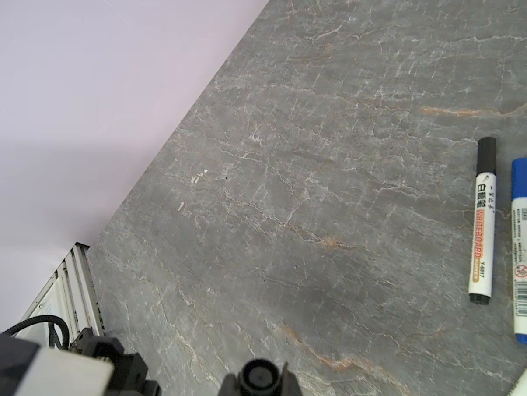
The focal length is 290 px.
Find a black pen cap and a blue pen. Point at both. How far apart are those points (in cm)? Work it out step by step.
Black pen cap: at (486, 147), depth: about 26.1 cm
Blue pen: at (524, 244), depth: about 22.1 cm
Difference in the image plane: about 7.7 cm
Depth difference = 26.1 - 22.1 = 4.0 cm
Total distance = sqrt(difference in the image plane^2 + depth difference^2) = sqrt(7.7^2 + 4.0^2) = 8.7 cm
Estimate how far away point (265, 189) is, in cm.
40.3
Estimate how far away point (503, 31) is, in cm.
30.0
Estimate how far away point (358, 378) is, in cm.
26.2
